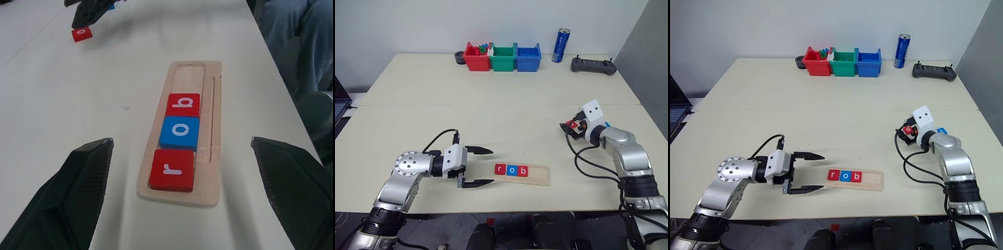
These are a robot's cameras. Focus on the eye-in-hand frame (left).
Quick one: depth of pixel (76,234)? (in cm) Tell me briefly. In this image, the depth of pixel (76,234) is roughly 6.3cm.
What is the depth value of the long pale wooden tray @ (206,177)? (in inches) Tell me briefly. In camera coordinates, the long pale wooden tray @ (206,177) has a depth of 5.5in.
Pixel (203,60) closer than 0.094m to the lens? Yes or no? No
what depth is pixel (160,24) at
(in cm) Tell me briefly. Looking through the camera, pixel (160,24) is about 32.3cm away.
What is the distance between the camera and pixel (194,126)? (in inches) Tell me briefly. Pixel (194,126) sits 6.4in from the camera.
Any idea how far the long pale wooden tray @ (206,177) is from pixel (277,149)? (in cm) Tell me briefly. Taking depth into account, the long pale wooden tray @ (206,177) and pixel (277,149) are 6.5cm apart.
